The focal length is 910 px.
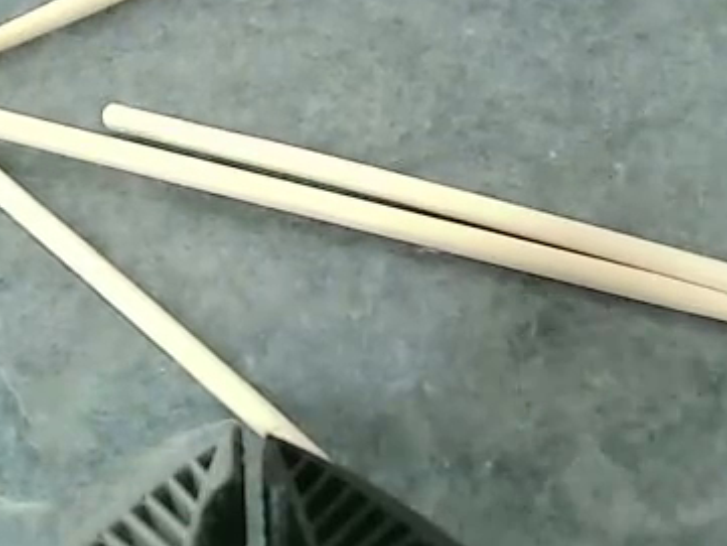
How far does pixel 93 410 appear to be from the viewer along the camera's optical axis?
0.529 ft

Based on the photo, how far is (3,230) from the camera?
0.17 meters

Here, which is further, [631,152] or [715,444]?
[631,152]

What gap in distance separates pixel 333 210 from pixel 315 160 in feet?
0.04

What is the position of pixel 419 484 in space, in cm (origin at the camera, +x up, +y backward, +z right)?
(-3.7, -16.0, 1.0)

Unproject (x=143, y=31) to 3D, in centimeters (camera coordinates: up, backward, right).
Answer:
(5.2, -19.5, -4.7)

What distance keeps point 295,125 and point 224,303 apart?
41mm

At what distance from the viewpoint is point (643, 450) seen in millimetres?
165

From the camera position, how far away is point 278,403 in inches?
6.46

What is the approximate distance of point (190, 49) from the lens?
0.636 ft

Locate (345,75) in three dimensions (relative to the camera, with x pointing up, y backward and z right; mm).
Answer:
(42, -193, -4)

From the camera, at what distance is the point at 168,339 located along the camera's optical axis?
0.540ft

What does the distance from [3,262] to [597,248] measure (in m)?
0.11

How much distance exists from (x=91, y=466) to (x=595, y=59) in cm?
13.1

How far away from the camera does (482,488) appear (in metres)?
0.16

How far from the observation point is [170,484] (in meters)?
0.11

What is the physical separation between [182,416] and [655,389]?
0.284 feet

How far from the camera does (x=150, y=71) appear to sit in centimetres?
19.1

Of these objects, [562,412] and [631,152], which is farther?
[631,152]

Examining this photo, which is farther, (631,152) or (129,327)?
(631,152)

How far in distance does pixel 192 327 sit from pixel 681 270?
0.09 meters
